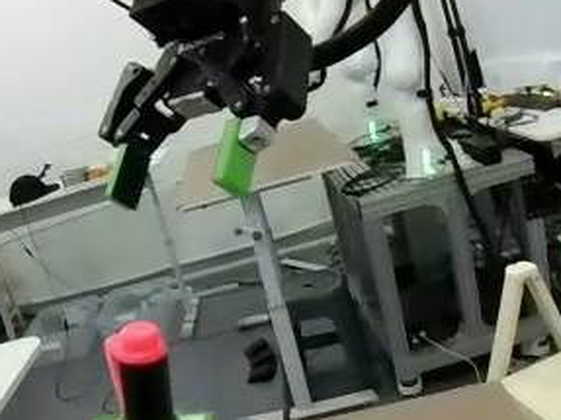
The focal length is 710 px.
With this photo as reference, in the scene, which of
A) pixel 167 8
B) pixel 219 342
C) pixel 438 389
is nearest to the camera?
pixel 167 8

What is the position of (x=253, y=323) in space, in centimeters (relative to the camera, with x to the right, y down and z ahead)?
(-12.9, 55.7, 346.9)

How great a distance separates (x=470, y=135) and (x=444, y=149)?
324 millimetres

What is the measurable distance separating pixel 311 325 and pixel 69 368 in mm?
1412

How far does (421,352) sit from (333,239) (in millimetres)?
1933

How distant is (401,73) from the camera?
2.174 metres

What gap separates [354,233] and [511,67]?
855 millimetres

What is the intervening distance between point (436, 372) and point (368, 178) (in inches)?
27.52

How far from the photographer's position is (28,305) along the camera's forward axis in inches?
165.59

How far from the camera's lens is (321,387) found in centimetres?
262.3

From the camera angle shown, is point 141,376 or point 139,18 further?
point 139,18

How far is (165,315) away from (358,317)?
1.478 m

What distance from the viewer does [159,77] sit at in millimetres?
440

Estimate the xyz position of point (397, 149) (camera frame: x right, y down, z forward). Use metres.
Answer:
(0.445, -0.229, 2.651)

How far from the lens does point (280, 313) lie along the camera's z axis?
2366 millimetres

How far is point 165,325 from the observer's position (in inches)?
141.60

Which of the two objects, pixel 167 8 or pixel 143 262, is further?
pixel 143 262

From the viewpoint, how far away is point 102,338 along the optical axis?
3.624 meters

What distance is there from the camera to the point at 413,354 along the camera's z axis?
91.05 inches

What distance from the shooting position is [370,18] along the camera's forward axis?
0.492 meters

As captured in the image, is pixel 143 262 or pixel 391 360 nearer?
pixel 391 360

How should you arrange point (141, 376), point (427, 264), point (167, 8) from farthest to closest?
point (427, 264) → point (167, 8) → point (141, 376)

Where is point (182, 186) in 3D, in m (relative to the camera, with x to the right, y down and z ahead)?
(-0.343, -0.084, 2.498)
